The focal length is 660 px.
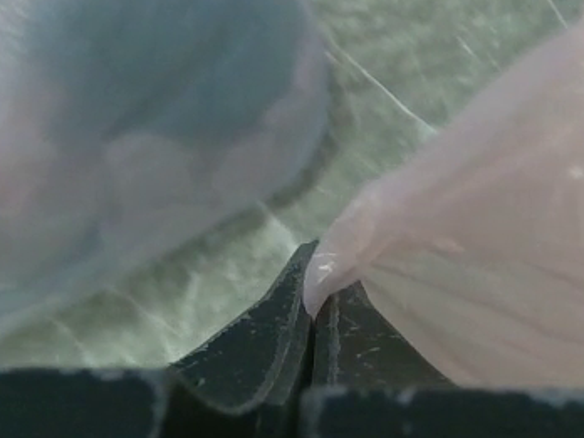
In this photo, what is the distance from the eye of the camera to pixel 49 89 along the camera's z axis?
0.191 meters

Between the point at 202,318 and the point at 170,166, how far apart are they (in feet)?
0.425

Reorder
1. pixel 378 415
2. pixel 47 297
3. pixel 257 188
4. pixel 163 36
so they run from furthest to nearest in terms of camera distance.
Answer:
pixel 257 188, pixel 47 297, pixel 163 36, pixel 378 415

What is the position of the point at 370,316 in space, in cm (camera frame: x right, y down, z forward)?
(1.2, 1.5, 10.2)

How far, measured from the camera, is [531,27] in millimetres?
428

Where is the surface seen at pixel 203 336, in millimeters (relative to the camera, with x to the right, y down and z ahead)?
(-46, 62, 362)

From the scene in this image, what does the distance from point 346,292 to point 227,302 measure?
260 mm

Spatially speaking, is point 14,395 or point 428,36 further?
point 428,36

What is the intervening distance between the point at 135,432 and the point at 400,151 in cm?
37.3

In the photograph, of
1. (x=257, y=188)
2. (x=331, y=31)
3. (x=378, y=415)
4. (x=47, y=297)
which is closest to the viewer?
(x=378, y=415)

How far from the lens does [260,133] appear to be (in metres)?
0.297

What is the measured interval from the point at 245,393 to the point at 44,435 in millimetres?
40

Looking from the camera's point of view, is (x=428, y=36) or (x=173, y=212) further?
(x=428, y=36)

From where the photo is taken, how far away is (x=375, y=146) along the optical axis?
1.303 ft

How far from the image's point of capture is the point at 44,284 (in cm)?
25.3

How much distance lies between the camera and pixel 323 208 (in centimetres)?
38.5

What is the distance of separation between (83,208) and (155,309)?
147mm

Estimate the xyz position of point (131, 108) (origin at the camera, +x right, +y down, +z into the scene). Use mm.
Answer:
(-53, -37, 223)

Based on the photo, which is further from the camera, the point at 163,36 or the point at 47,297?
the point at 47,297

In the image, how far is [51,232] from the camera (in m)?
0.221

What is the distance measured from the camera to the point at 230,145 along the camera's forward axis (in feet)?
0.926

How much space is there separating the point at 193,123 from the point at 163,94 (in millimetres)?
23

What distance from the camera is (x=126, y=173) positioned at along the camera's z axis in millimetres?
240
